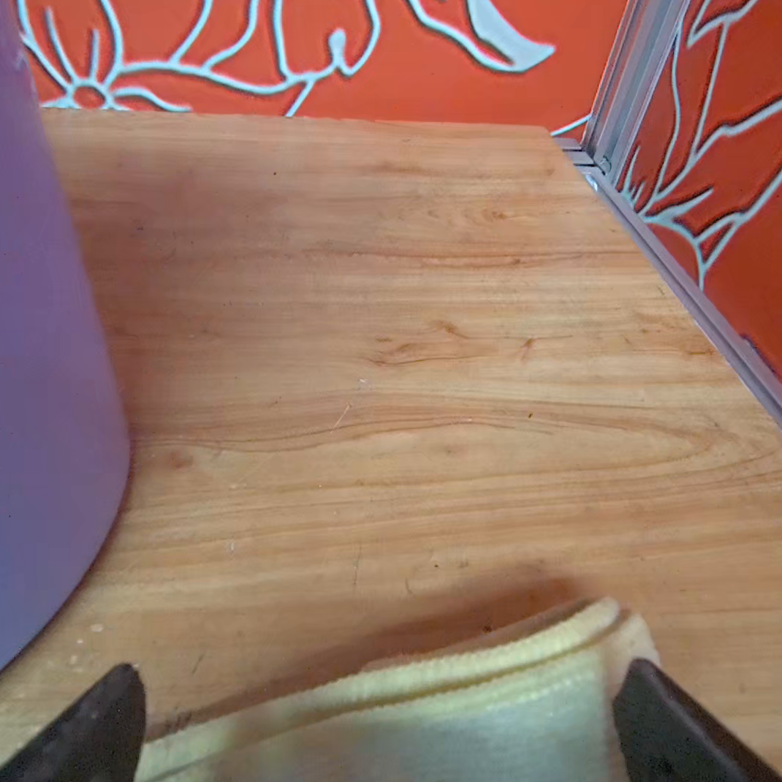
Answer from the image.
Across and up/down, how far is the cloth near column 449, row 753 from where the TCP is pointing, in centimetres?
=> 1.4 centimeters right and 2.5 centimeters down.
